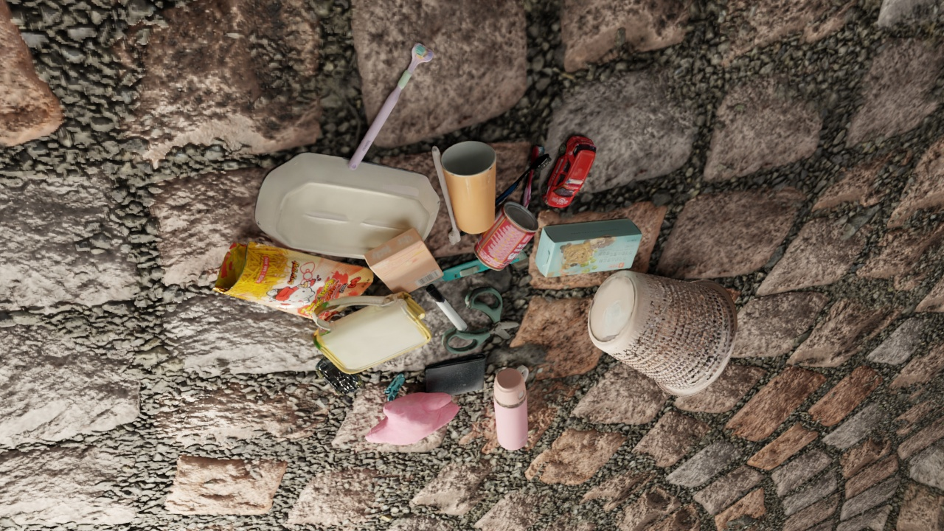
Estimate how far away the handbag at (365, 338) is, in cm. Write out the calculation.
Edges: (314, 334), (431, 334)
Real size across the line of sight: about 18.4 cm
Size in pixels = 431 - 314 = 117 px
Focal length: about 680 px
Distance from the camera = focal length * real size / size in pixels = 680 * 18.4 / 117 = 106.9 cm
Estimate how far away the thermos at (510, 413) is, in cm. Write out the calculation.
Edges: (511, 367), (510, 450)
Real size across the line of sight: about 16.7 cm
Size in pixels = sqrt((511 - 510)^2 + (450 - 367)^2) = 83 px
Distance from the camera = focal length * real size / size in pixels = 680 * 16.7 / 83 = 136.8 cm
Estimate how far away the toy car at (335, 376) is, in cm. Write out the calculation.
Edges: (316, 365), (358, 388)
Real size across the line of sight: about 8.2 cm
Size in pixels = sqrt((358 - 316)^2 + (388 - 365)^2) = 48 px
Distance from the camera = focal length * real size / size in pixels = 680 * 8.2 / 48 = 116.2 cm
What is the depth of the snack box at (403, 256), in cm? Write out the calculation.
Edges: (378, 278), (429, 250)
Real size across the line of sight: about 8.7 cm
Size in pixels = sqrt((429 - 378)^2 + (278 - 250)^2) = 58 px
Distance from the camera = focal length * real size / size in pixels = 680 * 8.7 / 58 = 102.0 cm
